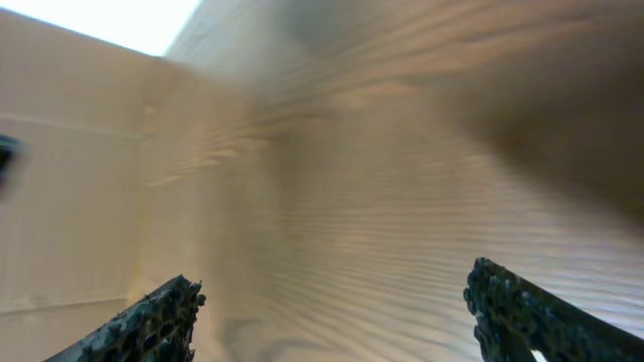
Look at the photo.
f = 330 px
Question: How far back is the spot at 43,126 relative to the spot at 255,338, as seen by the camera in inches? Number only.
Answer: 13.2

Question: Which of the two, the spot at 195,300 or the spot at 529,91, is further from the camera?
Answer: spot at 529,91

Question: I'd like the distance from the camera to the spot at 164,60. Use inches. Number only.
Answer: 32.0

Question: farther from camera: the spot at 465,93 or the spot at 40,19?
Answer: spot at 40,19

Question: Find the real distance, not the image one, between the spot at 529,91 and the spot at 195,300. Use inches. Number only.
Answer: 6.8

